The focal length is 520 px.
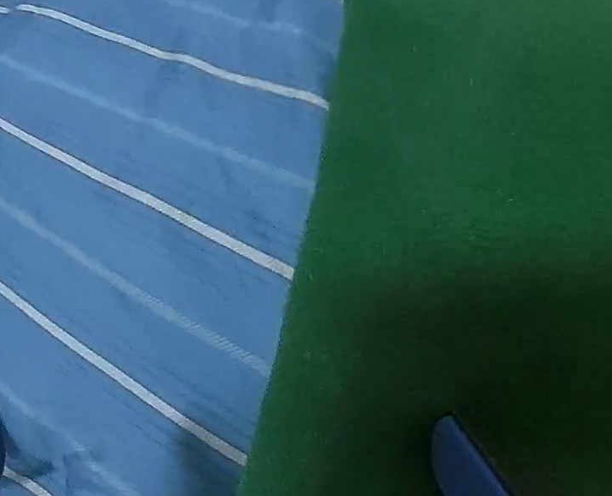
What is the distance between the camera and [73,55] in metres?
0.234

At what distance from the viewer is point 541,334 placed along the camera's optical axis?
119 millimetres

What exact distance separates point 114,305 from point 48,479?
7.6 centimetres

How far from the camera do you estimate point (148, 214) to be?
202 millimetres

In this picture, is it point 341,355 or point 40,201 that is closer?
point 341,355

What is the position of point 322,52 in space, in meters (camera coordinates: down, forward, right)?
(-0.086, 0.218, 0.009)

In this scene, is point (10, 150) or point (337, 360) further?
point (10, 150)

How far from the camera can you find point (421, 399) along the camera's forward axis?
12.0 centimetres

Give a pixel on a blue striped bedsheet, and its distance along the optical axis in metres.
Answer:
(59, 127), 0.221 metres

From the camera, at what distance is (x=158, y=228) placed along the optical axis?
0.655 feet

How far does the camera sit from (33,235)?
0.669 feet

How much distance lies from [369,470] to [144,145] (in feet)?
0.528

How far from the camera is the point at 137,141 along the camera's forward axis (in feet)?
0.700

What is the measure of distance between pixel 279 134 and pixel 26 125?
0.415 feet

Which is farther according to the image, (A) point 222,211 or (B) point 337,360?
(A) point 222,211

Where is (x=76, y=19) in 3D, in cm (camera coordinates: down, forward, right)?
(-12.6, 24.2, -11.9)

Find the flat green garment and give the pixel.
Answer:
(593, 212)

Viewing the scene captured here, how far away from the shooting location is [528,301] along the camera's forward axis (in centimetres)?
12.0

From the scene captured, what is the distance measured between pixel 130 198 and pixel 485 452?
167 mm
